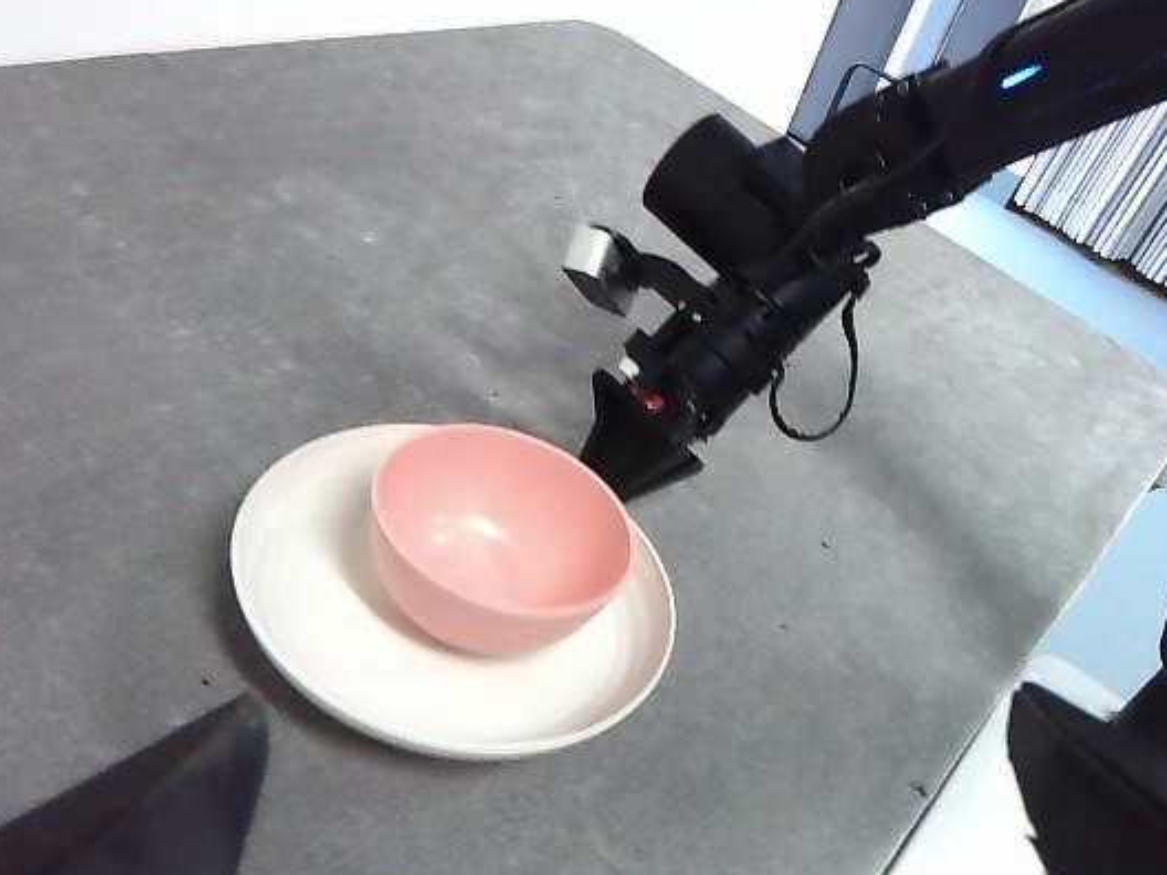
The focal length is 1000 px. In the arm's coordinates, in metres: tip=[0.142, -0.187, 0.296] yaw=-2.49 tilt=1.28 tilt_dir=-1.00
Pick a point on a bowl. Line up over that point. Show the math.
Bowl: at (505, 542)
Going straight down, the gripper lands: below the image
Error right in the image ≈ -0.007 m
Error up in the image ≈ 0.298 m
Image right, in the arm's axes = (cos(yaw), sin(yaw)) = (cos(-2.49), sin(-2.49)) = (-0.795, -0.606)
Image up, in the arm's axes = (-sin(yaw), cos(yaw)) = (0.606, -0.795)
Move = error right × image right + error up × image up = -0.007 × (-0.795, -0.606) + 0.298 × (0.606, -0.795) = (0.186, -0.233) m
Target = tip + move = (0.142, -0.187) + (0.186, -0.233) = (0.328, -0.420) m
Distance to move = √(0.186² + (-0.233)²) = 0.298 m
Lined up already (within 0.02 m)? 0.298 ≥ 0.02, so no
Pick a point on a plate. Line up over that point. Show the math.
Plate: at (319, 608)
Going straight down, the gripper lands: below the image
Error right in the image ≈ -0.083 m
Error up in the image ≈ 0.243 m
Image right, in the arm's axes = (cos(yaw), sin(yaw)) = (cos(-2.49), sin(-2.49)) = (-0.795, -0.606)
Image up, in the arm's axes = (-sin(yaw), cos(yaw)) = (0.606, -0.795)
Move = error right × image right + error up × image up = -0.083 × (-0.795, -0.606) + 0.243 × (0.606, -0.795) = (0.213, -0.143) m
Target = tip + move = (0.142, -0.187) + (0.213, -0.143) = (0.355, -0.330) m
Distance to move = √(0.213² + (-0.143)²) = 0.257 m
Lined up already (within 0.02 m)? 0.257 ≥ 0.02, so no
